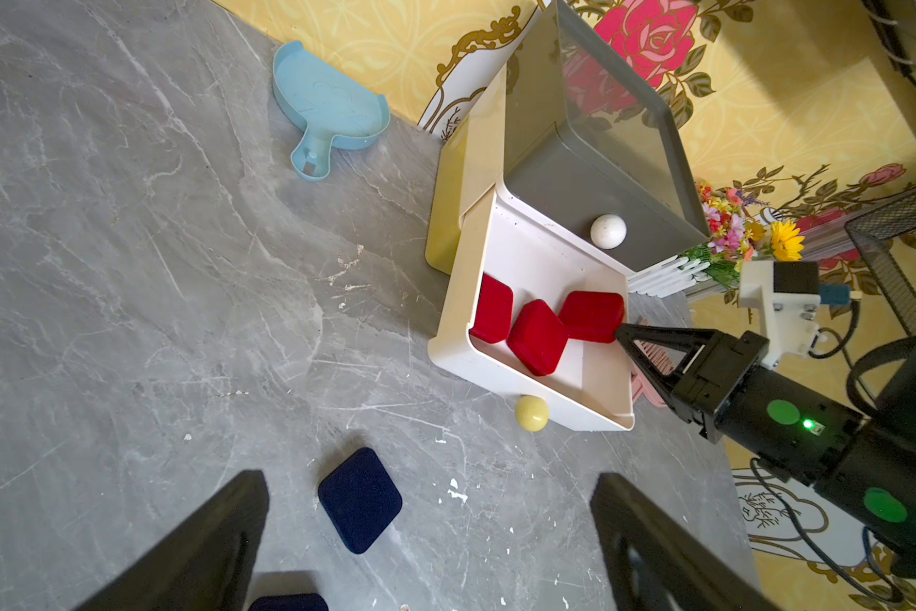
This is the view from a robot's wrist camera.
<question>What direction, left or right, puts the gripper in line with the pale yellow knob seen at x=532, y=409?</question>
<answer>For the pale yellow knob seen at x=532, y=409, it's right.</answer>
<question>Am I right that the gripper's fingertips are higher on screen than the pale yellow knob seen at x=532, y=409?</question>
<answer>No.</answer>
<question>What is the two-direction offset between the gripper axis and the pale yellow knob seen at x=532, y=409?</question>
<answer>In the gripper's frame, pointing the fingers straight at the pale yellow knob seen at x=532, y=409 calls for a shift of 0.091 m to the right and 0.124 m down.</answer>
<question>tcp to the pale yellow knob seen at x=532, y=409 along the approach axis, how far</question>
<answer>Approx. 0.157 m.</answer>
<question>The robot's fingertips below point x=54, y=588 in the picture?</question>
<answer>No.</answer>
